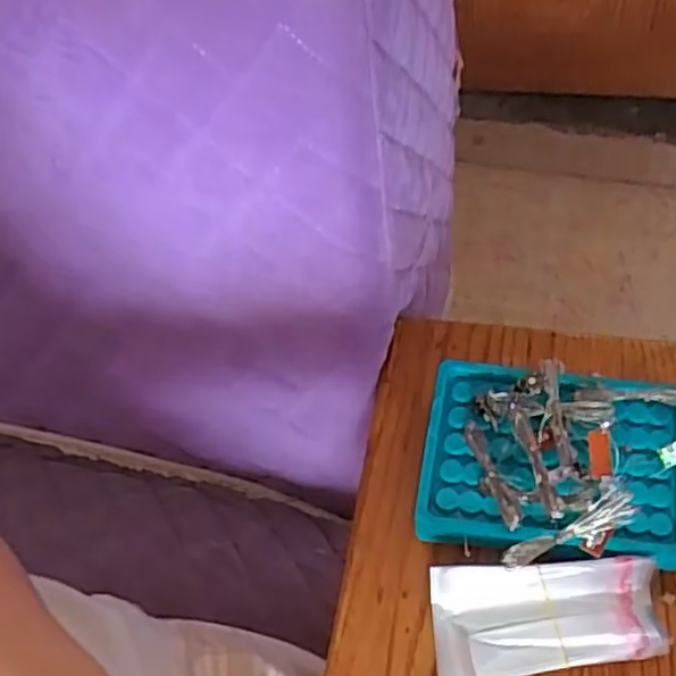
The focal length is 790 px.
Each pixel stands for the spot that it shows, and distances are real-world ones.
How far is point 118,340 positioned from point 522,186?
954 millimetres

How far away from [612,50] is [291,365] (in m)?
1.132

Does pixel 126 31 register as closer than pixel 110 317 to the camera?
Yes

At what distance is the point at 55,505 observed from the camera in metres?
0.535

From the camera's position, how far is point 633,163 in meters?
1.274

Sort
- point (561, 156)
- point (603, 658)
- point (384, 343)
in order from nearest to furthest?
point (603, 658), point (384, 343), point (561, 156)

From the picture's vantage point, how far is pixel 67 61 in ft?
1.171

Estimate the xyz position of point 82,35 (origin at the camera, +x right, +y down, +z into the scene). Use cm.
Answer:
(-9.7, -11.6, 34.9)

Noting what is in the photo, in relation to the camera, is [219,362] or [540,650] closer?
[540,650]

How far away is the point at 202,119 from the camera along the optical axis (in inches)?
13.99

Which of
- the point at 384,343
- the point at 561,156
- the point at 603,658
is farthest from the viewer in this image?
the point at 561,156

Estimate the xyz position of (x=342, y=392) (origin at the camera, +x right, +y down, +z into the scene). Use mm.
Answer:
(4, 32, 451)

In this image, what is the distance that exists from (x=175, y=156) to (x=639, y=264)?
3.079ft

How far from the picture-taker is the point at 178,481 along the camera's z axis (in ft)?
1.800

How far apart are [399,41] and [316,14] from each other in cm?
5.9

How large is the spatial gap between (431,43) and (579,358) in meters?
0.186

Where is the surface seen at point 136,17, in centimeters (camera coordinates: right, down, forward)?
(-7.4, -12.0, 33.8)

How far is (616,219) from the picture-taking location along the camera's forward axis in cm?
122.8

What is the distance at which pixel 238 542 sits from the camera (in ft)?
1.662

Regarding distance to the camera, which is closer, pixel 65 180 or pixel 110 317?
pixel 65 180

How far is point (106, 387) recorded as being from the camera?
48.8 cm

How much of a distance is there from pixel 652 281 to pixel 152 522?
0.892 meters

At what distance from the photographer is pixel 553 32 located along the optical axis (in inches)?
52.75
